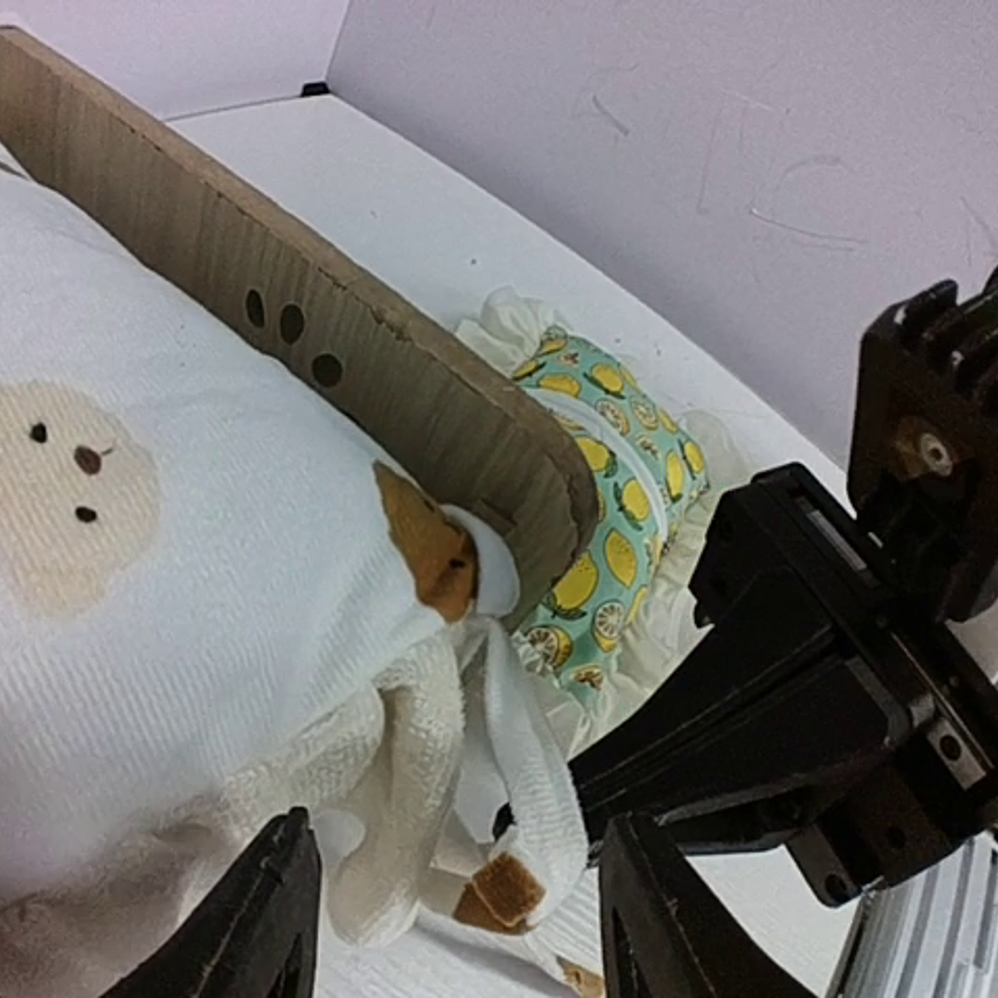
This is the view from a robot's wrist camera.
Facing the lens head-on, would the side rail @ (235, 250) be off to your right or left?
right

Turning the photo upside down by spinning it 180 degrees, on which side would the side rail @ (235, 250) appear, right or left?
right

